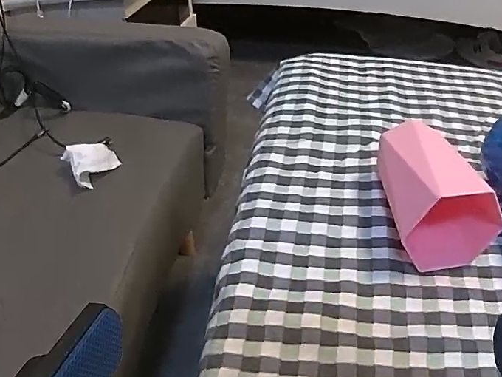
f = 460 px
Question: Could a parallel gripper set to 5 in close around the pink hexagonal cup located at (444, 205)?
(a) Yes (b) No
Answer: a

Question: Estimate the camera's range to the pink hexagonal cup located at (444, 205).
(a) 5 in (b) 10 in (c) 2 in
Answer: b

